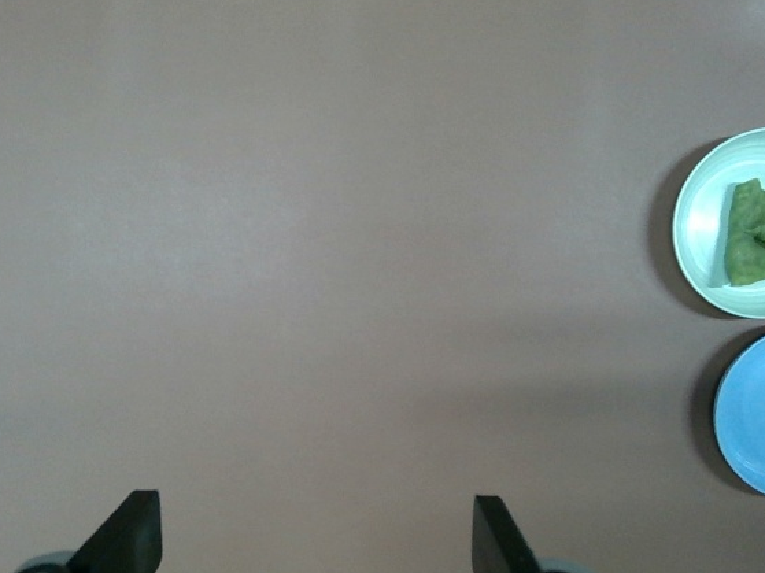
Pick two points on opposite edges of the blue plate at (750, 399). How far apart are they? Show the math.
Real size ≈ 15.1 cm
Edge pixels: (749, 347), (749, 484)
Size in the image = 484 - 347 = 137 px
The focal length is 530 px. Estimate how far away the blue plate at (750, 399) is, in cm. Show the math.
Depth = focal length × real size / size in the image = 530 × 15.1 / 137 = 58.4 cm
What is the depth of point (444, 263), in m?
0.590
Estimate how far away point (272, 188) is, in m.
0.590
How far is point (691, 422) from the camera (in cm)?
59.5
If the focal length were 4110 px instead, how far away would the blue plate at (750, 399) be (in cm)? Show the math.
Depth = focal length × real size / size in the image = 4110 × 15.1 / 137 = 453.0 cm
